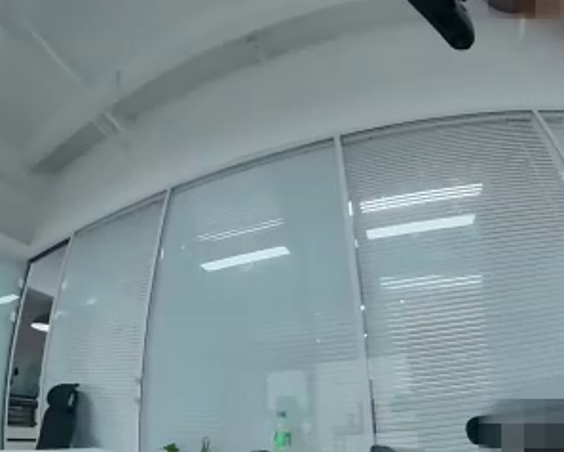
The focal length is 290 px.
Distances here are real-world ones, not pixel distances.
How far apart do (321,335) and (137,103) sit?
108.23 inches

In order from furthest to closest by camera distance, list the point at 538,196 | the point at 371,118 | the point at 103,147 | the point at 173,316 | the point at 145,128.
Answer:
the point at 103,147
the point at 145,128
the point at 371,118
the point at 173,316
the point at 538,196

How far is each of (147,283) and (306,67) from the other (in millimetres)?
1829

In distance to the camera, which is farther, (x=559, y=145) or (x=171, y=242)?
(x=171, y=242)

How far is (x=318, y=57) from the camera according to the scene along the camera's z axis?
2.116 metres

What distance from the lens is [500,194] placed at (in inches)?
41.65

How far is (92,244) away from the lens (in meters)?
2.051

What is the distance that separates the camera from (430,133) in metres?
1.370

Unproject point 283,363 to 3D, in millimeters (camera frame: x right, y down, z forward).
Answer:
(-1, 537, 1037)

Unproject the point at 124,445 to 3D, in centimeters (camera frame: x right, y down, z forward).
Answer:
(-84.9, 104.5, 109.5)

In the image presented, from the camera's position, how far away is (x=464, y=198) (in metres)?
1.113

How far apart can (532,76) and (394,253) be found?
1.521 m

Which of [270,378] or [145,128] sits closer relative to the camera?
[270,378]

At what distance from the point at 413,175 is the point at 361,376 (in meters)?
0.923

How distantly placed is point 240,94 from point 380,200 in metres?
1.506

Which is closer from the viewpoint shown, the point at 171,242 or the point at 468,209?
the point at 468,209

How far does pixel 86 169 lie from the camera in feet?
9.081

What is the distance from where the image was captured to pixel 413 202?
1194 mm

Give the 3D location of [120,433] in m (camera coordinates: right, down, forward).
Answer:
(-0.880, 1.007, 1.139)

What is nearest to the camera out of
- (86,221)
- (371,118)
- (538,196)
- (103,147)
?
(538,196)

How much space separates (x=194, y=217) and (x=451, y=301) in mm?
1398

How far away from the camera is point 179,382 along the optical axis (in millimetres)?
1171

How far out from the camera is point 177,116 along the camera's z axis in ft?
7.985
